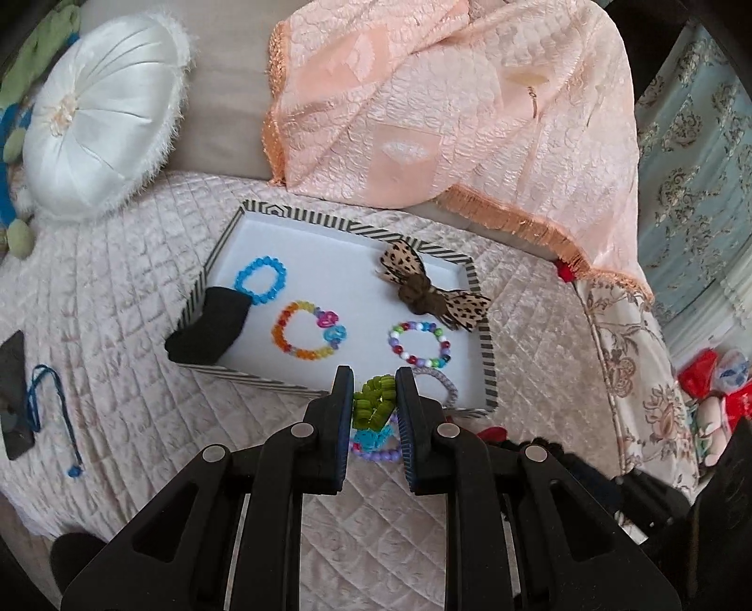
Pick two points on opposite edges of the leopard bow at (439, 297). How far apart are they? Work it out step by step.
True size ~ 14.5 cm
Edges: (381, 257), (476, 323)
Apparent size = sqrt((476 - 381)**2 + (323 - 257)**2) = 116 px
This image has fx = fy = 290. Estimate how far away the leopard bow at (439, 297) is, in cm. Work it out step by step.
Depth = focal length * true size / apparent size = 290 * 14.5 / 116 = 36.2 cm
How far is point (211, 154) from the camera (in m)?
0.415
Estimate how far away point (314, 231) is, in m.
0.378
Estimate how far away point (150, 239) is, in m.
0.303
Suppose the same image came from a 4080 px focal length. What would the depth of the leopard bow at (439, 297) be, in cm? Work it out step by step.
Depth = focal length * true size / apparent size = 4080 * 14.5 / 116 = 510.0 cm
